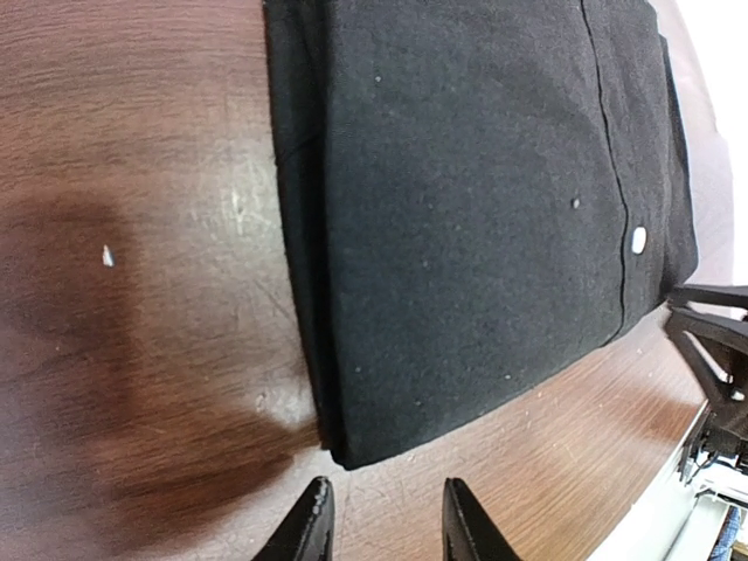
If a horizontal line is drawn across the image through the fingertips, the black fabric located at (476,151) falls above it.
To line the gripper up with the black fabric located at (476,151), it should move 2.3 cm to the right and 8.0 cm up.
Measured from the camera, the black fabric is 10.0 cm away.
